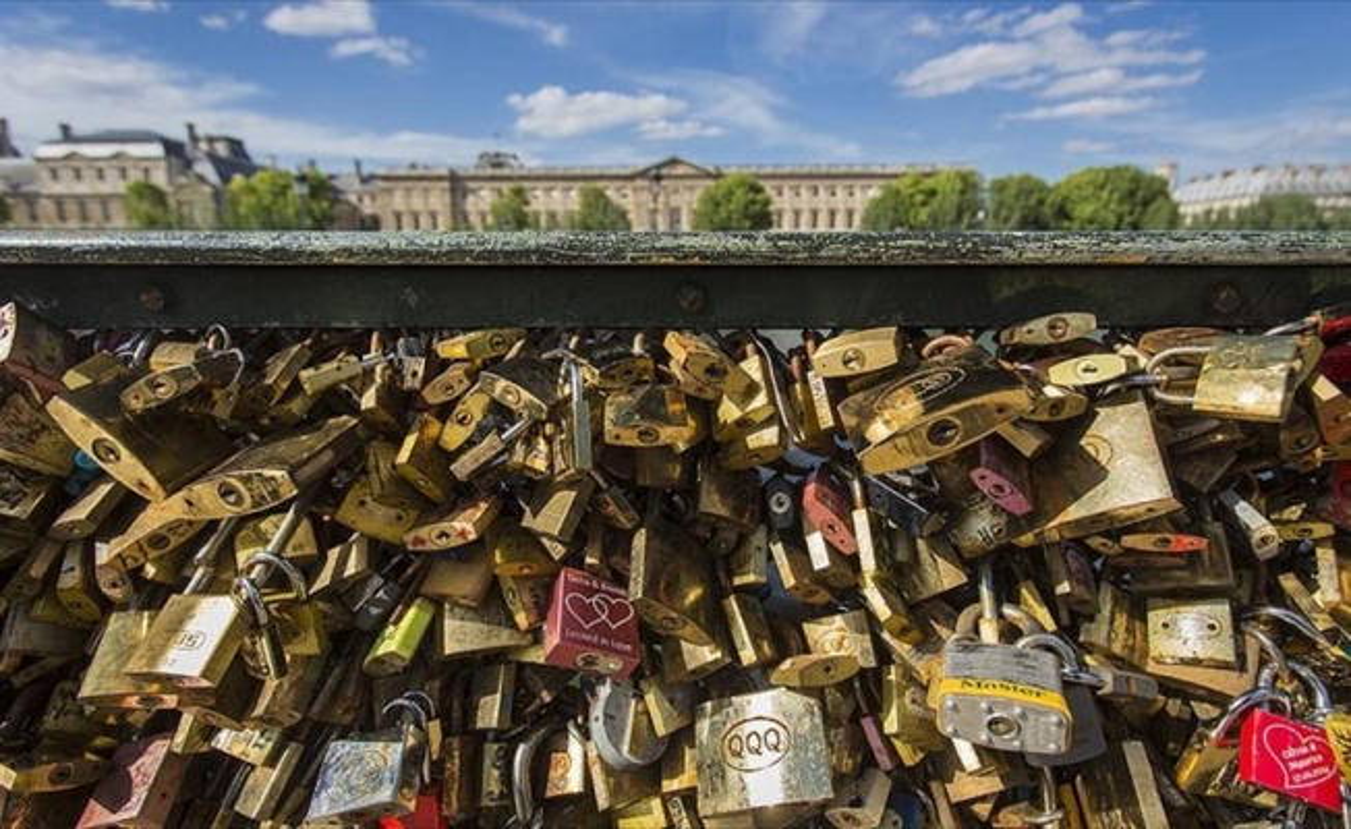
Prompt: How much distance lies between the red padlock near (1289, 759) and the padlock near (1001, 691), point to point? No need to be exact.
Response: Approximately 0.12 m.

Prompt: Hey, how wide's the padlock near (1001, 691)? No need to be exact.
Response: I'd put it at 0.04 m.

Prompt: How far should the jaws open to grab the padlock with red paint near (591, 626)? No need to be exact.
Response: That'd be about 0.04 m.

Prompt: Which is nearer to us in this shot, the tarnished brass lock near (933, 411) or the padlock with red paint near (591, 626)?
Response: The tarnished brass lock is nearer.

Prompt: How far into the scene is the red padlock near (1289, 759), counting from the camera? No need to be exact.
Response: Somewhere near 0.32 m.

